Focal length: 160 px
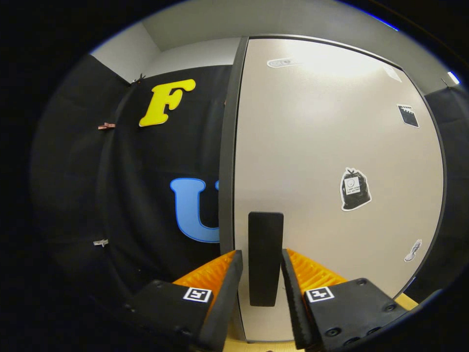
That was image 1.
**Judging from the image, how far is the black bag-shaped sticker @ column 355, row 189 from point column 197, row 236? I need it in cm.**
58.2 centimeters

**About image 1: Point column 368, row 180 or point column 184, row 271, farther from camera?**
point column 184, row 271

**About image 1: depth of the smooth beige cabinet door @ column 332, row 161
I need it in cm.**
15.1 centimeters

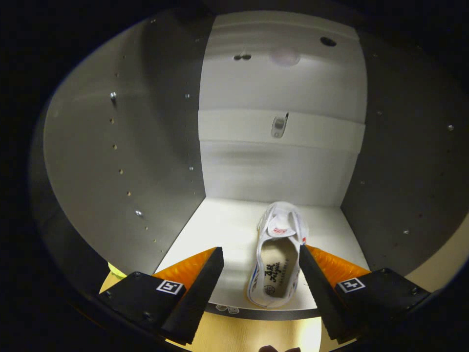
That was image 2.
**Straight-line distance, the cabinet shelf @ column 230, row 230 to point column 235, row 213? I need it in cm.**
5.0 centimeters

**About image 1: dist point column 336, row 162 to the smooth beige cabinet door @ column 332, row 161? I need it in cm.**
0.5 centimeters

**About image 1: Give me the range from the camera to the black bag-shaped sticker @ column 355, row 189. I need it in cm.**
14.3 centimeters

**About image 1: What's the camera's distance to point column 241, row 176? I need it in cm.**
17.0 centimeters

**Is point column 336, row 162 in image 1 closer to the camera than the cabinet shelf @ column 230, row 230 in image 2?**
yes

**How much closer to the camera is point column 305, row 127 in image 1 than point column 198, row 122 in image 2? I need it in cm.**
14.7 centimeters

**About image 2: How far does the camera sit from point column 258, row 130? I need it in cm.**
29.3 centimeters

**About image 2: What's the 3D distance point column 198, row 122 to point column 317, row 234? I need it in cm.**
33.1 centimeters

